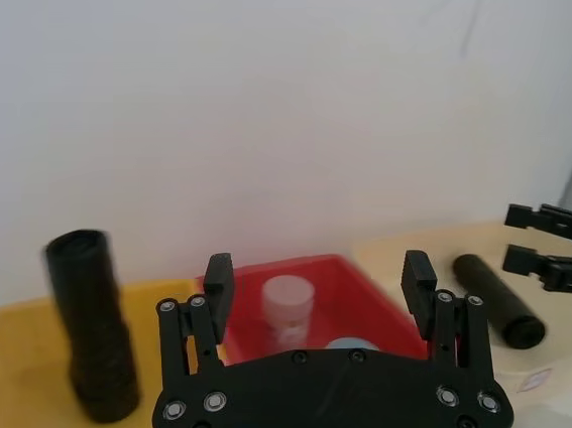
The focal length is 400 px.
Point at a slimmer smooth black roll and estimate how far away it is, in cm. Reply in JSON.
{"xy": [497, 301], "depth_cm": 52.0}
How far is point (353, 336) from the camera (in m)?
0.482
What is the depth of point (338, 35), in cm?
43.7
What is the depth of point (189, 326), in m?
0.150
